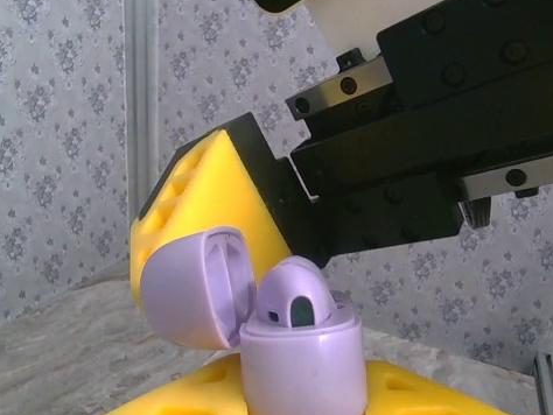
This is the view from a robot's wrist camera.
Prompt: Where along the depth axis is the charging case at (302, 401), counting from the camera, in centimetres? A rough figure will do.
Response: About 7 cm from the camera.

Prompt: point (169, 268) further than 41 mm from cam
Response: yes

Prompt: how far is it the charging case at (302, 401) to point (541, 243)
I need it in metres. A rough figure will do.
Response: About 0.69 m apart.

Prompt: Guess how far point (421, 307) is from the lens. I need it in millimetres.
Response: Around 740 mm.

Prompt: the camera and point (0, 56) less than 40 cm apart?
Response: no

